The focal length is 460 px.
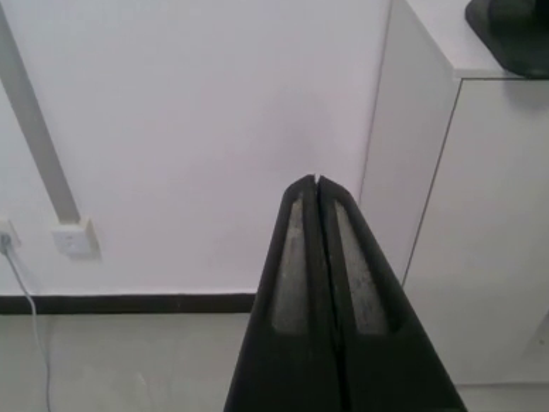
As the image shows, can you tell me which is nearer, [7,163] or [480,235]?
[480,235]

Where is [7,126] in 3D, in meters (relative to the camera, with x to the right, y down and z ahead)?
(-0.366, -0.108, 0.624)

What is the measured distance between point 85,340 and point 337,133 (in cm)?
60.0

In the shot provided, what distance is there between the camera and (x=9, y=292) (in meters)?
0.846

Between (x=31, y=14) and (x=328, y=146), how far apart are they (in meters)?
0.407

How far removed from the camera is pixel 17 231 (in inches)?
29.55

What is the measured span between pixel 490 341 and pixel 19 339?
0.811 meters

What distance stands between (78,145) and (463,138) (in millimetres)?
509

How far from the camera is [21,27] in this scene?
0.542 meters

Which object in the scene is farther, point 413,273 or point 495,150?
point 413,273

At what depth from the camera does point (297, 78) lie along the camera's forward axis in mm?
599

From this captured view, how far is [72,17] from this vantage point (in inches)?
21.16

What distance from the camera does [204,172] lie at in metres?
0.686

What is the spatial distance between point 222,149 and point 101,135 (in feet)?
0.554

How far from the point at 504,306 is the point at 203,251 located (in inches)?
18.67

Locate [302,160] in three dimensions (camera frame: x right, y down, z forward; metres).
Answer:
(0.038, -0.066, 0.680)

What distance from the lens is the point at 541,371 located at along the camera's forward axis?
2.392 feet

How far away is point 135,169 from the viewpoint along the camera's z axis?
26.67 inches

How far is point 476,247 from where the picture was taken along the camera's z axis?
19.10 inches

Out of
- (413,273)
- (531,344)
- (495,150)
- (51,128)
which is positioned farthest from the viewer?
(531,344)

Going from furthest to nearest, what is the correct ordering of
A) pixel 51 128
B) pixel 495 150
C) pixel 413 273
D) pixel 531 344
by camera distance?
pixel 531 344, pixel 51 128, pixel 413 273, pixel 495 150

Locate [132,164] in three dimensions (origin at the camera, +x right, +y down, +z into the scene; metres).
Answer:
(-0.210, -0.060, 0.674)

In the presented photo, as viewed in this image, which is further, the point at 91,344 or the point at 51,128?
the point at 91,344
